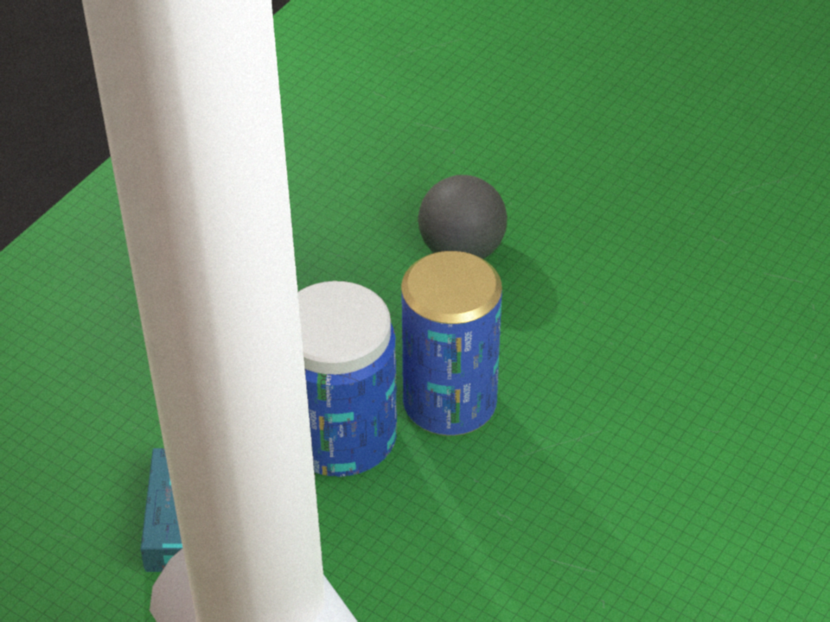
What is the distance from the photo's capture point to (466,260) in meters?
1.226

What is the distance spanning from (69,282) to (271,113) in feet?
2.344

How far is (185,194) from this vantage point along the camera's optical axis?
0.701 metres

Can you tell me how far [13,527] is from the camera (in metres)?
1.227

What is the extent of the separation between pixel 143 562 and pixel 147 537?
18mm

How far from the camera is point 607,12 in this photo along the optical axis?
5.277 feet

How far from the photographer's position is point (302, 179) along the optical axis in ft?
4.796

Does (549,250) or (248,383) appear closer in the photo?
(248,383)

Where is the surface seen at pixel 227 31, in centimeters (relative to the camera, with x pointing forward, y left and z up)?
(65.3, 6.6, 9.9)

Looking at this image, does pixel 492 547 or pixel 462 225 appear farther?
pixel 462 225

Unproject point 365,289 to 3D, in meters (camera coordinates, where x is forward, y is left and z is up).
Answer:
(1.211, 0.033, 0.014)

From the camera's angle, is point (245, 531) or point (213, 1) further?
point (245, 531)

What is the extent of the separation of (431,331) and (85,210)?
0.368 m

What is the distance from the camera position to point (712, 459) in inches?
49.82

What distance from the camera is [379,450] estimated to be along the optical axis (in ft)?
4.092

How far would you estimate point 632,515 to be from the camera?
1.233 meters

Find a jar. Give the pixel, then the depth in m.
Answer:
(348, 377), 1.181 m

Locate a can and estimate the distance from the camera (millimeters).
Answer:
(450, 342), 1206 millimeters

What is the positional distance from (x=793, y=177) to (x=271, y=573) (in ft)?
2.364
